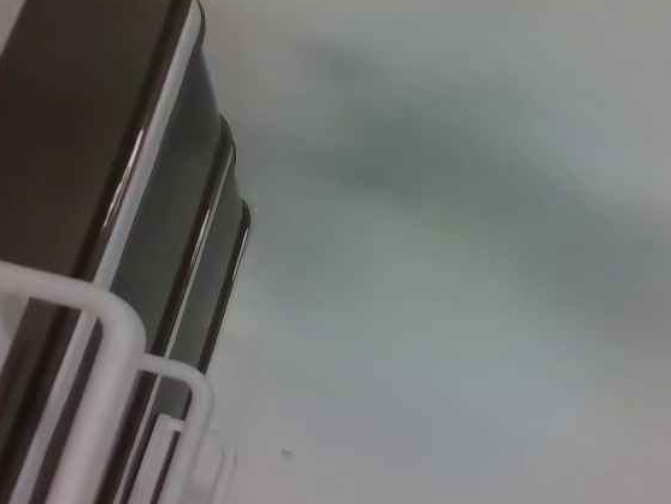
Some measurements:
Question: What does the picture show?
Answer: A row of dark, glossy-edged objects with rounded corners stands between white racks or handles on the left, beside a blurry pale grey-green surface.

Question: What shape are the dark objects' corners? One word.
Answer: Rounded

Question: What depth does the camera see point (x=16, y=474) at in centimeters? Number only.
Answer: 17.8

Question: Roughly how far is the point @ (x=113, y=195) from point (x=377, y=378) in the actual scene in centimeters? Number only.
Answer: 21.9

Question: Out of the point @ (x=113, y=195) and point (x=1, y=16), which one is the farther away?
Answer: point @ (x=113, y=195)

